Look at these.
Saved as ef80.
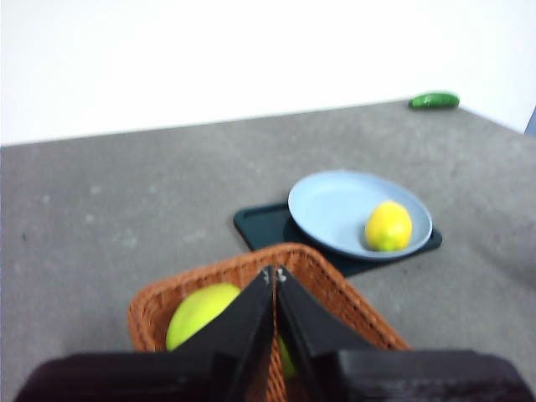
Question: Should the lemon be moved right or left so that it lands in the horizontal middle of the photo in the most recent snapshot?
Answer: left

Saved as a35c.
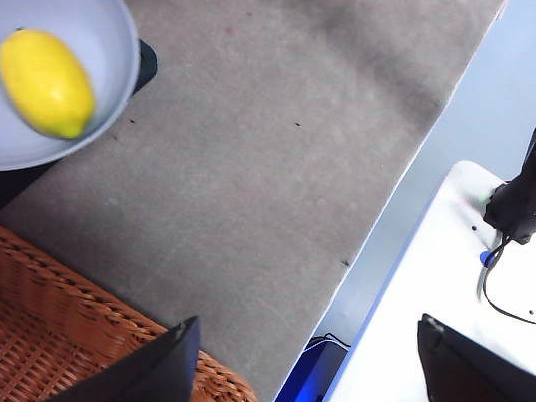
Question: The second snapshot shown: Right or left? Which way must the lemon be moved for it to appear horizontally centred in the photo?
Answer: right

